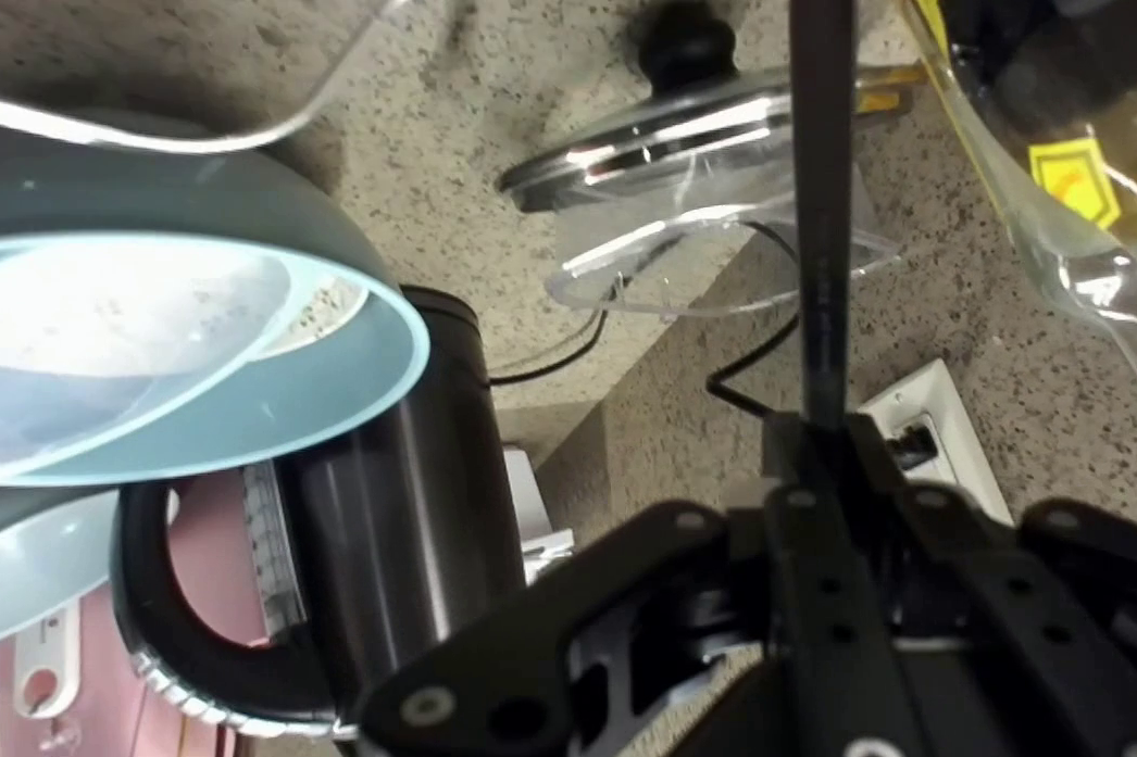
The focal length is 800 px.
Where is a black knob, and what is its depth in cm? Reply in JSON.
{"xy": [687, 50], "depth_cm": 32.7}
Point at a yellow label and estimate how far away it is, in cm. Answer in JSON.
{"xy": [1075, 183], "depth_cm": 19.3}
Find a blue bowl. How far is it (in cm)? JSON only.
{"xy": [317, 401], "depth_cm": 40.7}
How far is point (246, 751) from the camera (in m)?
0.504
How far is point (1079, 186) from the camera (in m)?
0.192
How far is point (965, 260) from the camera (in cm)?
40.8
